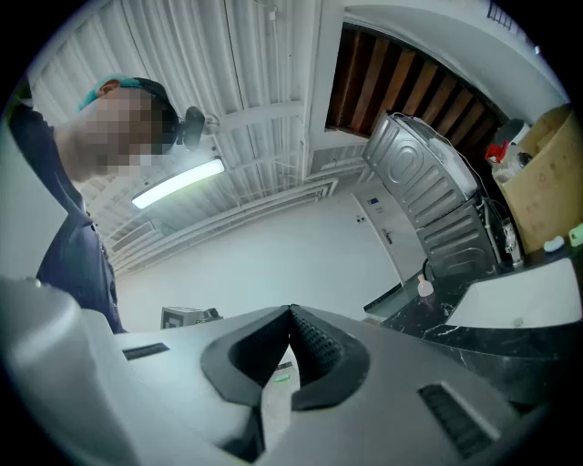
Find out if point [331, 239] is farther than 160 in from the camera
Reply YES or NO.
NO
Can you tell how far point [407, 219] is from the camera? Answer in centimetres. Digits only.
253.8
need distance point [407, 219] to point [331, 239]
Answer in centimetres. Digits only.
194.9
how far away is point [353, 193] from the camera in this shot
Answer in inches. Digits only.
108.6
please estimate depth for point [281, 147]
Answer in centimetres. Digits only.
173.1
